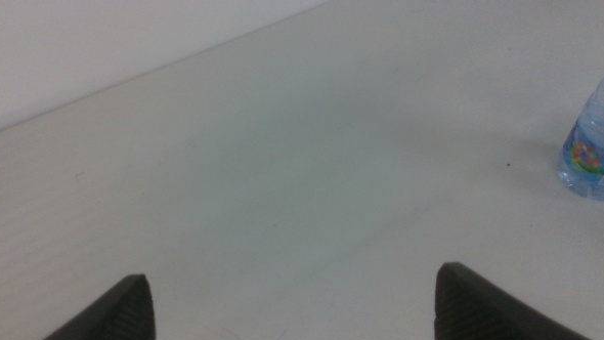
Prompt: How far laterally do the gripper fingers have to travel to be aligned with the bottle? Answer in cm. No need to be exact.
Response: Right 24 cm

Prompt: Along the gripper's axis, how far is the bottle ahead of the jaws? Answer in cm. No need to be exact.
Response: ~26 cm

